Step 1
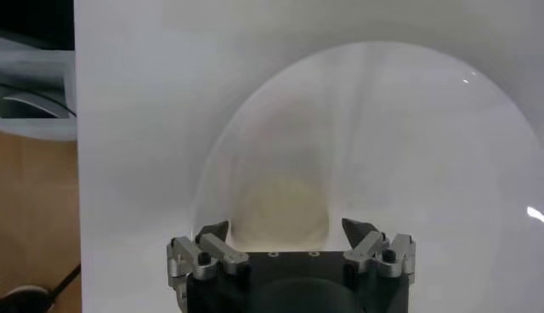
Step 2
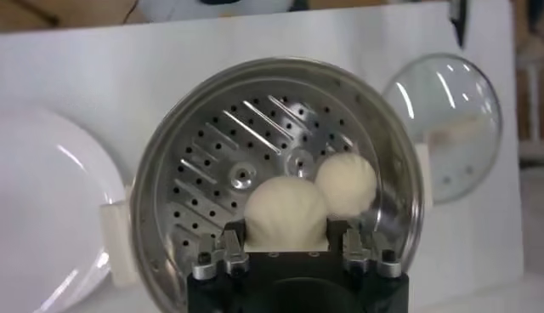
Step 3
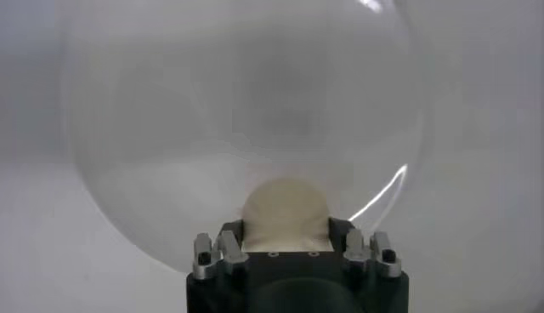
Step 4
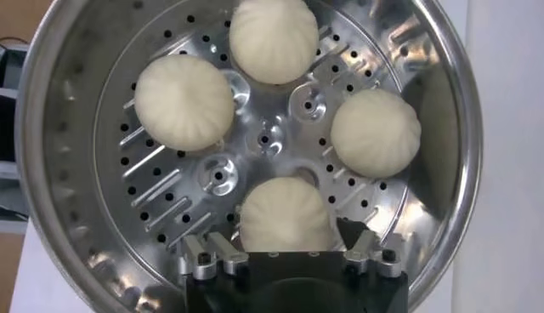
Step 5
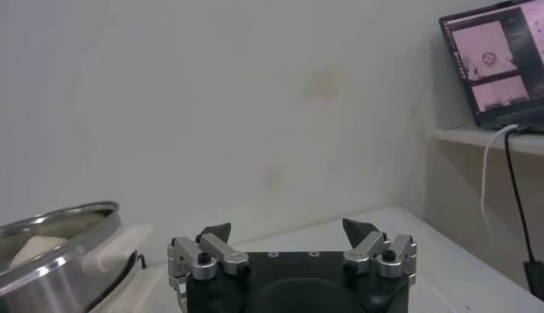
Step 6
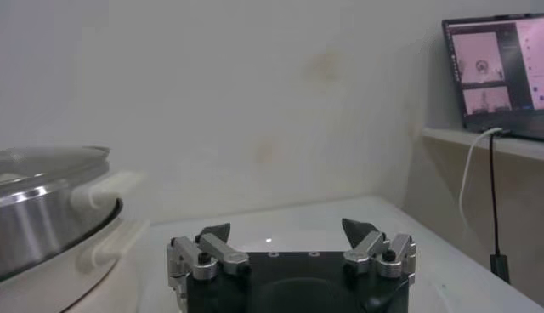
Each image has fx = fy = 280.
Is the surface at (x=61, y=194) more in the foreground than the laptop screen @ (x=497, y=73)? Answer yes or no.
yes

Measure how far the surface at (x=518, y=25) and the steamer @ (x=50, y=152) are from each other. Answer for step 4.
around 22.8 in

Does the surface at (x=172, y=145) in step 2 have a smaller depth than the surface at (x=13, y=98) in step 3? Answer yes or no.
no

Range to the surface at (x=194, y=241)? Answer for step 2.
around 13.1 in

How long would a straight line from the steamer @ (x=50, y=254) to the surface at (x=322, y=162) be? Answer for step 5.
around 20.9 in

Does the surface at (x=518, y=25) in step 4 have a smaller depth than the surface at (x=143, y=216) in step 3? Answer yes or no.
no

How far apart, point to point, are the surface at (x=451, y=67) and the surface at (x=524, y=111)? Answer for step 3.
around 4.3 in

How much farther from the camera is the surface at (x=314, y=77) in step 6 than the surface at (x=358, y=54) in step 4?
15.0 in

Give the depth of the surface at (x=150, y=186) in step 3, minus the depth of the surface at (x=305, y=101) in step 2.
-3.4 in

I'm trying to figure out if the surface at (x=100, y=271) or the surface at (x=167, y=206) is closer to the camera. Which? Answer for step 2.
the surface at (x=167, y=206)

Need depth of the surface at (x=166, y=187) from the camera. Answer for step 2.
around 12.6 in

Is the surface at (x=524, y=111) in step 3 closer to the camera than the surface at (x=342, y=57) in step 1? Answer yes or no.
no

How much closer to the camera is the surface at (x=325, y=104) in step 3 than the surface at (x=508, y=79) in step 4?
5.5 in

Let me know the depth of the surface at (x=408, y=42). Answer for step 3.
around 11.0 in

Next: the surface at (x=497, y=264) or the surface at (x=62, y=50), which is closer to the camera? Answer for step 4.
the surface at (x=62, y=50)

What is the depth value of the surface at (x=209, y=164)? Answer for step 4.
around 9.5 in

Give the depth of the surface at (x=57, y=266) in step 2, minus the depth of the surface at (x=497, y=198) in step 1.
6.7 in

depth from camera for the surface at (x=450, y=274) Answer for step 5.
around 16.6 in

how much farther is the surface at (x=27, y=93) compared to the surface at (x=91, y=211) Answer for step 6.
around 11.0 in

